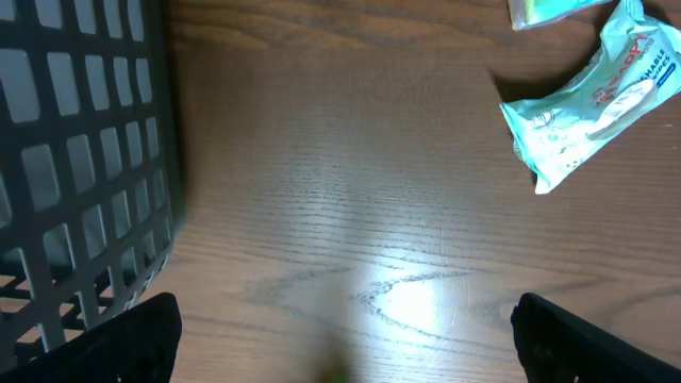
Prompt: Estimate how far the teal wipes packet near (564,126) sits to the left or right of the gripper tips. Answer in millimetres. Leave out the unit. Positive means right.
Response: 139

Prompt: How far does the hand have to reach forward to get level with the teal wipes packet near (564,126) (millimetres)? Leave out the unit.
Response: 141

